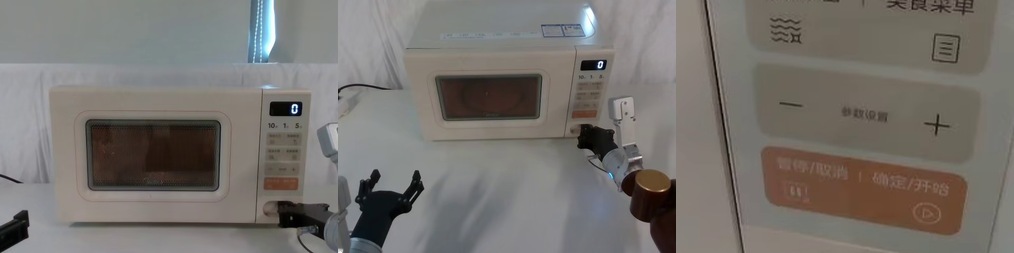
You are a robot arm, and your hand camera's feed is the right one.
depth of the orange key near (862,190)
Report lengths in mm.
It's about 139 mm away.

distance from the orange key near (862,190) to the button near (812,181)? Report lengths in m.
About 0.015 m.

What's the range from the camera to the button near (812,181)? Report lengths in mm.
That's 142 mm.

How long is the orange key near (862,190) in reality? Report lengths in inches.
That's around 2.3 in.

